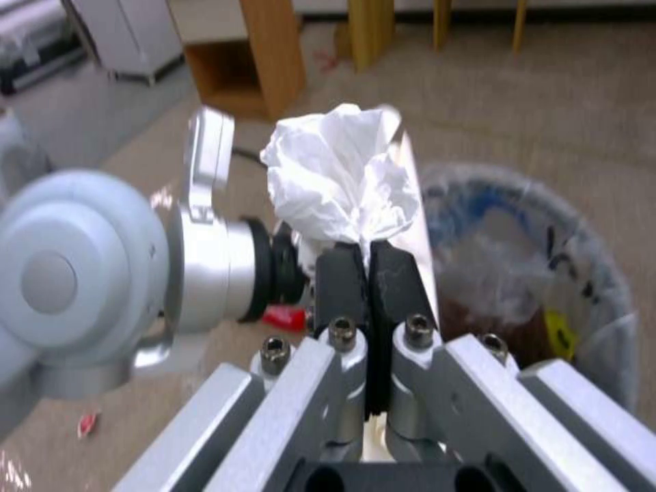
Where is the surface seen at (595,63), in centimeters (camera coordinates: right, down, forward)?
(93.7, -48.3, 115.9)

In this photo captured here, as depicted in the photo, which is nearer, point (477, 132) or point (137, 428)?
point (137, 428)

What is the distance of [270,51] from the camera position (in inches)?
52.49

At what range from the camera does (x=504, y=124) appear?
42.39 inches

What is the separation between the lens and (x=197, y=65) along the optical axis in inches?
58.13

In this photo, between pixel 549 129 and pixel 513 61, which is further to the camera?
pixel 513 61

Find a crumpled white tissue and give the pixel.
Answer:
[342,177]

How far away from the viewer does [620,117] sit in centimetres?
96.9

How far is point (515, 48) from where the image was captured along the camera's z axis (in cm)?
134.9

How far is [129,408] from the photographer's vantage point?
0.76 metres

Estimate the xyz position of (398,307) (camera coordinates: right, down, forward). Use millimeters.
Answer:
(21, 14, 102)

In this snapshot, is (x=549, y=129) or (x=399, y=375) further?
(x=549, y=129)

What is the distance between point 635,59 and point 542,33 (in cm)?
34.8

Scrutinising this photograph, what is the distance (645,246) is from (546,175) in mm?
253

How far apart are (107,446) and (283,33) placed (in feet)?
4.04

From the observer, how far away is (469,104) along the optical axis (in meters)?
1.19

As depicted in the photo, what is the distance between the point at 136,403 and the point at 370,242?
0.83m

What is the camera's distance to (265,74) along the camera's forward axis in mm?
1332
